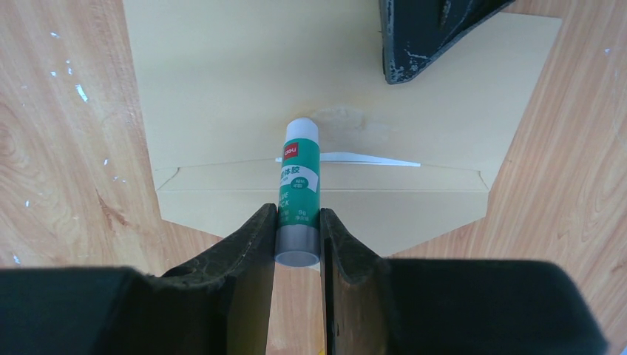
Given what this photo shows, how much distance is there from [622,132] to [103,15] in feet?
1.041

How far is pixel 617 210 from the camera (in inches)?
9.98

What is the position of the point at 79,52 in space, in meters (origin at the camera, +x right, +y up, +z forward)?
(-0.108, 0.057, 0.147)

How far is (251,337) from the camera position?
8.9cm

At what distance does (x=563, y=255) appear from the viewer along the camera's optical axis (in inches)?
10.76

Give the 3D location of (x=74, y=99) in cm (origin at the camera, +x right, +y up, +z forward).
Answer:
(-11.8, 3.8, 15.6)

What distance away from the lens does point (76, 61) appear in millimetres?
148

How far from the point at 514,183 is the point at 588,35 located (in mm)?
97

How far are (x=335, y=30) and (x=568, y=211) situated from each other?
233 mm

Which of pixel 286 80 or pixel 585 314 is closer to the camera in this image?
pixel 585 314

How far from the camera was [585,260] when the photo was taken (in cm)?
28.2

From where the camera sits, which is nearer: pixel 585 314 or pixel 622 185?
pixel 585 314

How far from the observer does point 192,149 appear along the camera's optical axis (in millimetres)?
177

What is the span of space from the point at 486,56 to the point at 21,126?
0.811 ft

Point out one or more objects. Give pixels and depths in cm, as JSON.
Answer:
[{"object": "glue stick", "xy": [299, 194], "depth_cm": 13.8}, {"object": "letter", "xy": [362, 157], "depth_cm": 19.4}]

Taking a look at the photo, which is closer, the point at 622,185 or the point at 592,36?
the point at 592,36

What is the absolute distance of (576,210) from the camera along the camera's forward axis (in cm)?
24.7

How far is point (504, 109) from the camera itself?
0.192 meters
